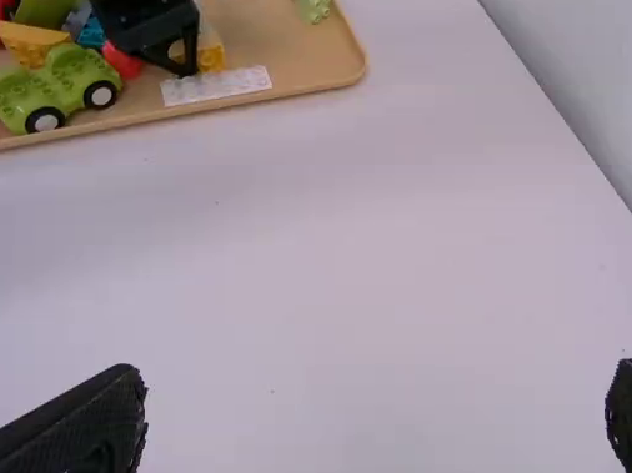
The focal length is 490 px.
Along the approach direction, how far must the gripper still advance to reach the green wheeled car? 330 millimeters
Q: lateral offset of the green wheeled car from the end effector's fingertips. Left by 264 millimeters
